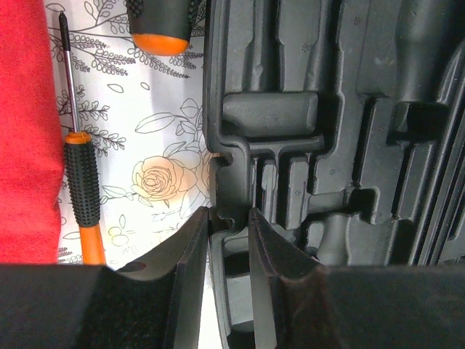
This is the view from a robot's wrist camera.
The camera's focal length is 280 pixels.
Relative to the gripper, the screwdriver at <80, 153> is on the left.
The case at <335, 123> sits 3 in from the gripper's fingertips.
